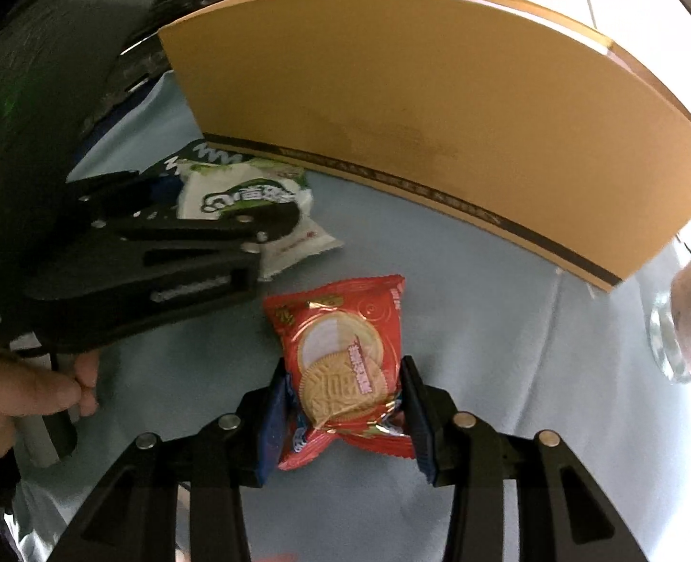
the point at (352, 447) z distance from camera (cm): 10.4
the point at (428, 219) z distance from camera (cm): 15.5
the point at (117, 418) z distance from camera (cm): 11.1
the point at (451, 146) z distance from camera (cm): 11.8
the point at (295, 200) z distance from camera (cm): 14.4
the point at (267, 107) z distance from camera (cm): 14.6
